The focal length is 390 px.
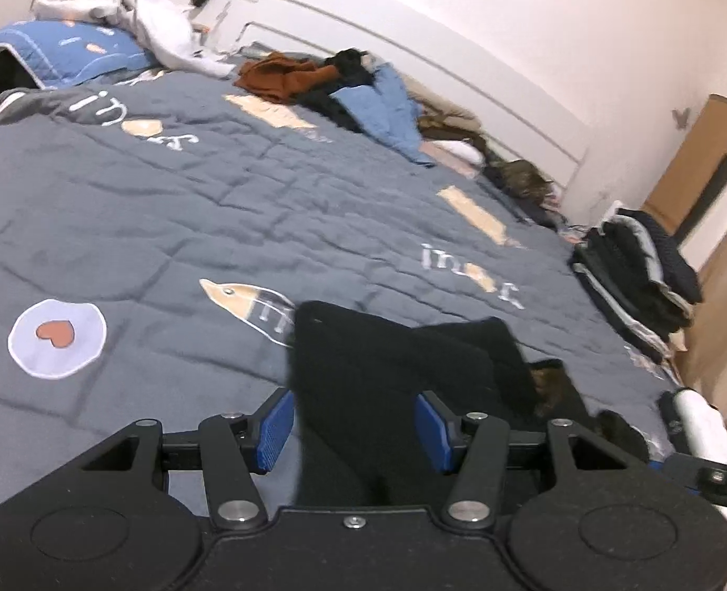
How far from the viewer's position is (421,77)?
1.53 meters

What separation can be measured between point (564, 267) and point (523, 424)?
2.753 ft

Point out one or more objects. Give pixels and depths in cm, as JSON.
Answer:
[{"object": "bed", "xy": [133, 208], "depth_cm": 31.9}]

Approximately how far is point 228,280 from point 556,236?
122.8 cm

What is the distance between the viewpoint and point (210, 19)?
4.702 feet

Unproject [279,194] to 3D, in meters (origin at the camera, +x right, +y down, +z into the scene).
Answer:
(-0.106, -0.128, 0.479)

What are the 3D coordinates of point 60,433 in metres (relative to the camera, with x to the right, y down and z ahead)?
(-0.161, 0.073, 0.154)

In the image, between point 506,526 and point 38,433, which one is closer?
point 506,526

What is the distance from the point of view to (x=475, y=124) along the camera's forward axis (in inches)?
59.50

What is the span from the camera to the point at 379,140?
3.295 ft

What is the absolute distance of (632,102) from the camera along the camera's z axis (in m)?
1.54

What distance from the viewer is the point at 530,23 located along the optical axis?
1385mm

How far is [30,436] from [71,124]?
1.416 ft

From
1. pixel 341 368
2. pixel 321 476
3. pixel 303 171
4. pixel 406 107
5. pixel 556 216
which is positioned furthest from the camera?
pixel 556 216

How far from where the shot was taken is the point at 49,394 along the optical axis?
0.537 ft

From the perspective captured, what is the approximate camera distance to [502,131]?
164.3cm

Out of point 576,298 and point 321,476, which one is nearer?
point 321,476

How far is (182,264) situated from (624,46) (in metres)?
2.23
